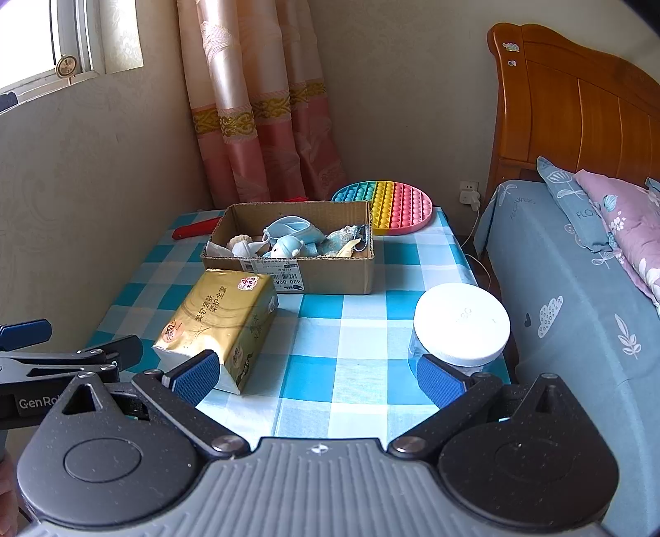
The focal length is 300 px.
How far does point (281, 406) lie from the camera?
11.65 inches

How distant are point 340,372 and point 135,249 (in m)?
0.438

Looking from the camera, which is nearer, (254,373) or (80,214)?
(254,373)

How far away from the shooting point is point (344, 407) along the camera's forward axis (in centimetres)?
29.0

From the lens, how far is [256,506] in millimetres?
40

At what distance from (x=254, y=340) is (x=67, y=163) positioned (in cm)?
38.4

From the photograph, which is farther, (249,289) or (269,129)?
(269,129)

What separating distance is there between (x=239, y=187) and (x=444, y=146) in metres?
0.865

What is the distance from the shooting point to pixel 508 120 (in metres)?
0.800

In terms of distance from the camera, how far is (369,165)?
118.2cm

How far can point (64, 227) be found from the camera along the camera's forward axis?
1.082ft

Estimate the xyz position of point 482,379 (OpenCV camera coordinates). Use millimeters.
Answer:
(51, 30, 82)

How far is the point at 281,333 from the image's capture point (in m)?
0.370

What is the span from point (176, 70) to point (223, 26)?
0.193m

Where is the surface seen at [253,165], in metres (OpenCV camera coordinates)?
(-0.143, -0.258, 0.630)

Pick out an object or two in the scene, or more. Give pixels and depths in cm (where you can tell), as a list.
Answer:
- bubble mat (392, 207): 55.6 cm
- bed (577, 298): 50.1 cm
- jar (462, 326): 26.3 cm
- tissue pack (218, 326): 30.3 cm
- box (325, 273): 38.3 cm
- glossy wooden headboard (577, 108)

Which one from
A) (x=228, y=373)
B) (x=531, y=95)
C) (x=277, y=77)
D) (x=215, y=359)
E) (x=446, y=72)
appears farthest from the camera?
(x=446, y=72)

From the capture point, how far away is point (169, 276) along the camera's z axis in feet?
1.576
